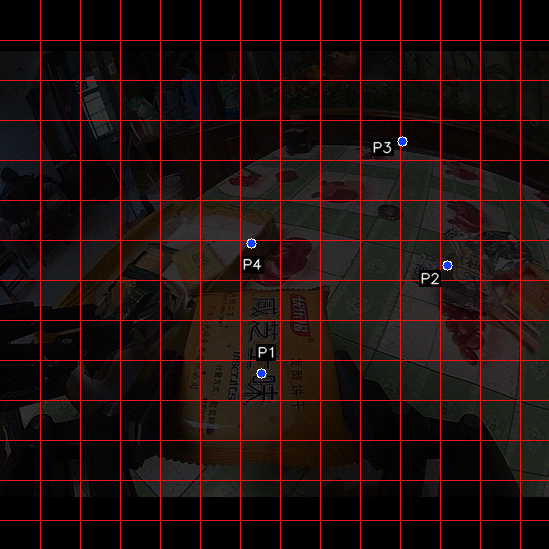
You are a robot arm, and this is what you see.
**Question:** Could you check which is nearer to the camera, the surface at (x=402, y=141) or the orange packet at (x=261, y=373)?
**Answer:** the orange packet at (x=261, y=373)

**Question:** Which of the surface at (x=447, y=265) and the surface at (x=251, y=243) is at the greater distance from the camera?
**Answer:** the surface at (x=251, y=243)

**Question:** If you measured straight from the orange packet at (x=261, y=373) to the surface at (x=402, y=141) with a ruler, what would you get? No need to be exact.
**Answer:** 125 cm

